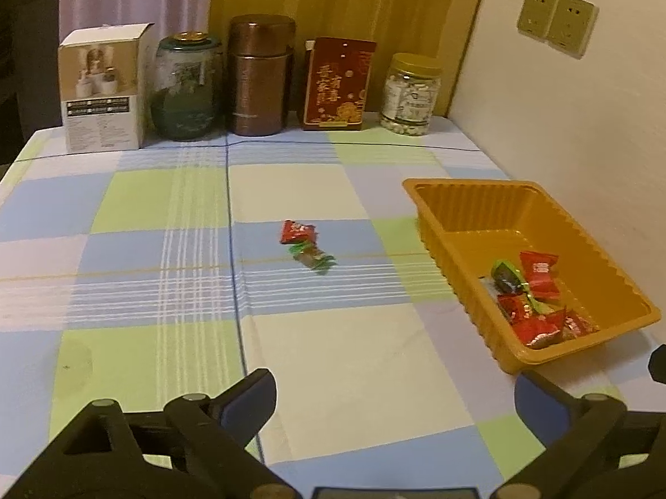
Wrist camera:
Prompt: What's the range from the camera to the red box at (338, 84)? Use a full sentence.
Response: The camera is separated from the red box at (338, 84) by 0.641 m.

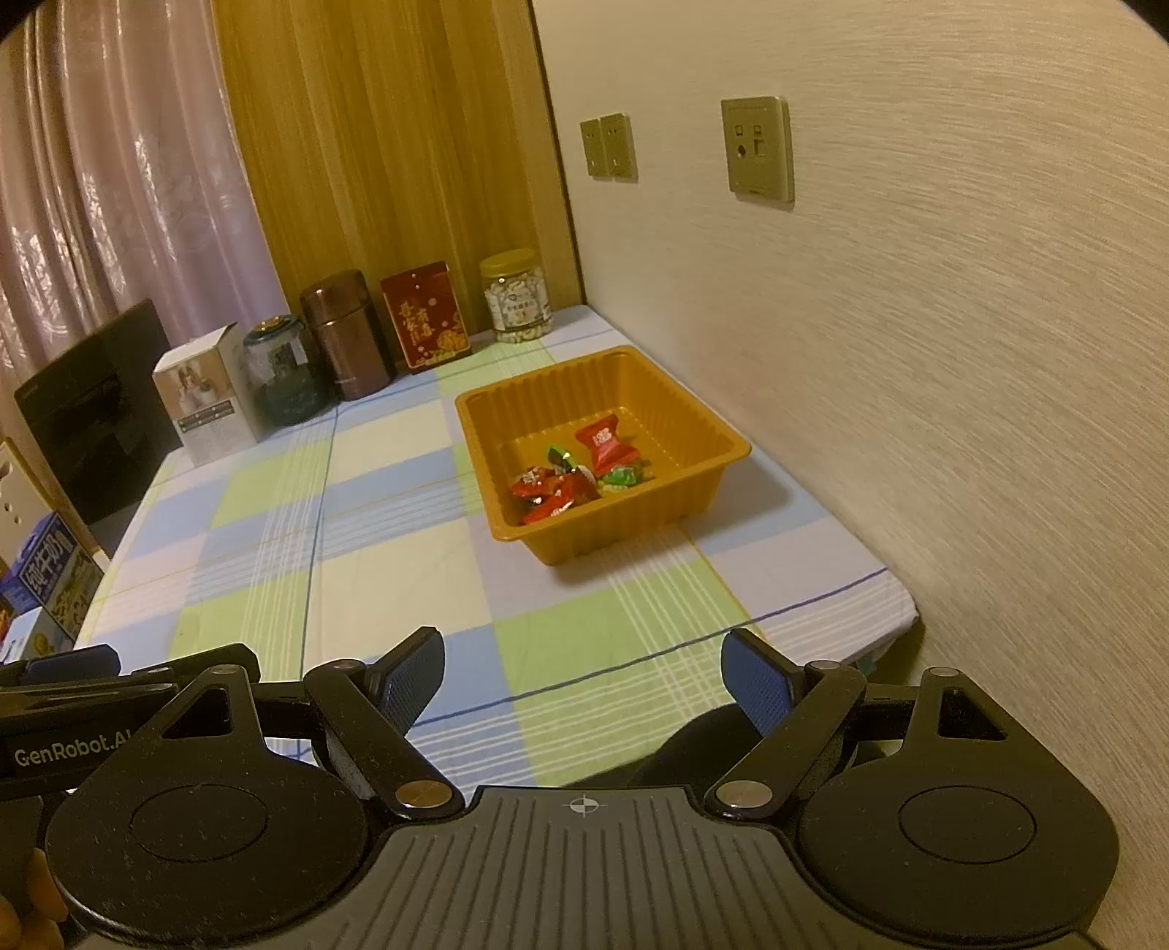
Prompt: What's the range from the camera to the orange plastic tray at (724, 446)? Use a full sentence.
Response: The camera is separated from the orange plastic tray at (724, 446) by 0.439 m.

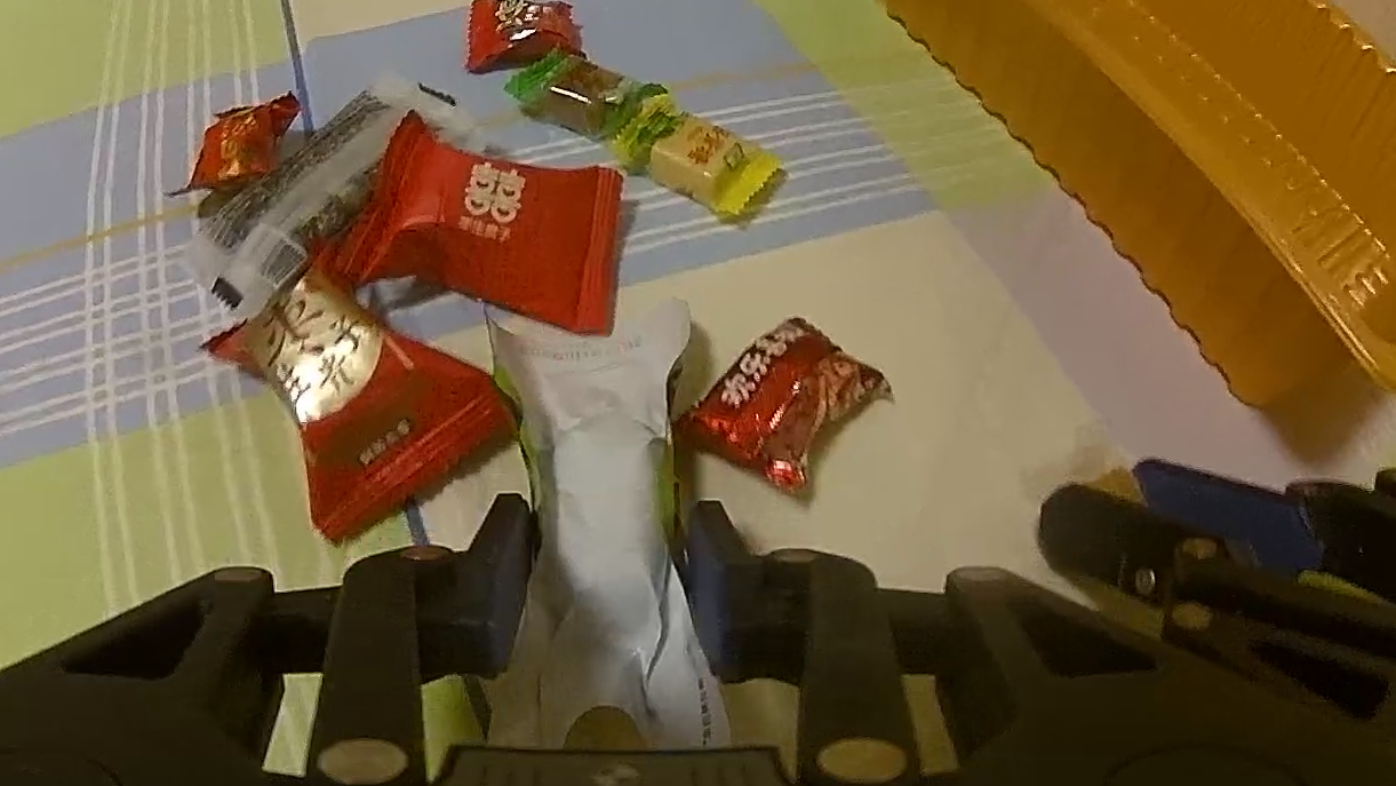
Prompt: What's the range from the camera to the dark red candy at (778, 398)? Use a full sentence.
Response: The camera is separated from the dark red candy at (778, 398) by 0.190 m.

